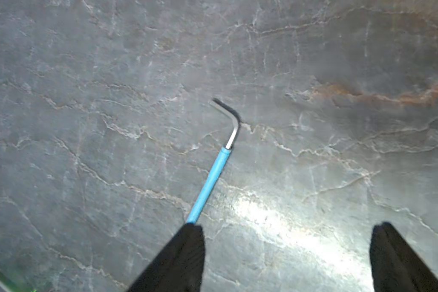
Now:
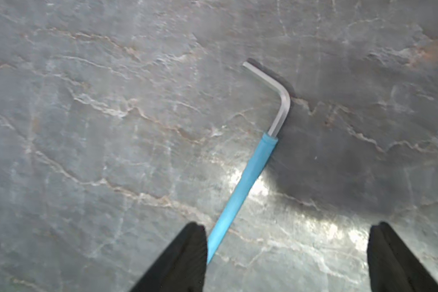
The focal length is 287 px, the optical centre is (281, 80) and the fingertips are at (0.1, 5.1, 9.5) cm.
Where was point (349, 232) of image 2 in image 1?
[277, 211]
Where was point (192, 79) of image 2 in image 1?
[180, 113]
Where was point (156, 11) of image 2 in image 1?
[159, 70]
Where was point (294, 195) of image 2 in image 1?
[242, 187]
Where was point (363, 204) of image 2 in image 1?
[285, 192]
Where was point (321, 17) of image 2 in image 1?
[257, 72]
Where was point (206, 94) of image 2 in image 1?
[188, 122]
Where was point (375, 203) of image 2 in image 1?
[291, 191]
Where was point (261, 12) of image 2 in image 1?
[222, 69]
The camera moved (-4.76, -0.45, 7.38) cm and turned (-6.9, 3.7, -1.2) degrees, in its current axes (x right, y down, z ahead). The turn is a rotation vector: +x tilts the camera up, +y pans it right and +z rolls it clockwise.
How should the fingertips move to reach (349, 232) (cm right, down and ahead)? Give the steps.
In image 1: (277, 211)
Lens distortion: small
Corrected for the turn = (277, 211) rotated by (6.9, -3.7, 1.2) degrees = (257, 171)
Shift in x = 257 - 349 = -92 px
Pixels from centre = 257 - 281 = -24 px
Depth = (focal length * move right - pixels from centre * move ahead) / shift = (287 * (-4.76) - (-24) * 7.38) / (-92) = (-1366.12 - (-177.12)) / (-92) = -1189 / (-92) = 12.9 cm
Right of the camera ≈ 3.1 cm
Down from the camera ≈ 6.4 cm
Offset = (right, down, depth) - fingertips = (3.1, 6.4, 12.9) - (0.1, 5.1, 9.5) = (3.0, 1.3, 3.4) cm
Would closing now pinch that exact spot? no
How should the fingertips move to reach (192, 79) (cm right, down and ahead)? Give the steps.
In image 1: (180, 113)
Lens distortion: small
Corrected for the turn = (180, 113) rotated by (6.9, -3.7, 1.2) degrees = (159, 76)
Shift in x = 159 - 192 = -33 px
Pixels from centre = 159 - 281 = -122 px
Depth = (focal length * move right - pixels from centre * move ahead) / shift = (287 * (-4.76) - (-122) * 7.38) / (-33) = (-1366.12 - (-900.36)) / (-33) = -465.76 / (-33) = 14.1 cm
Right of the camera = (x - centre x) * depth / focal length = (192 - 281) * 14.1 / 287 = -4.4 cm
Down from the camera = (y - centre y) * depth / focal length = (79 - 80) * 14.1 / 287 = 0.0 cm
Offset = (right, down, depth) - fingertips = (-4.4, 0.0, 14.1) - (0.1, 5.1, 9.5) = (-4.5, -5.1, 4.6) cm
Would closing now pinch that exact spot? no
